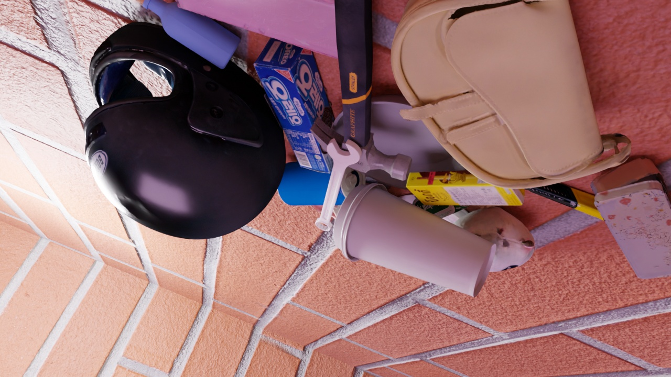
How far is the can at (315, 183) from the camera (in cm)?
82.7
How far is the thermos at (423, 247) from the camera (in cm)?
72.9
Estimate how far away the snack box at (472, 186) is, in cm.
66.6
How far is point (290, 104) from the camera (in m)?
0.658
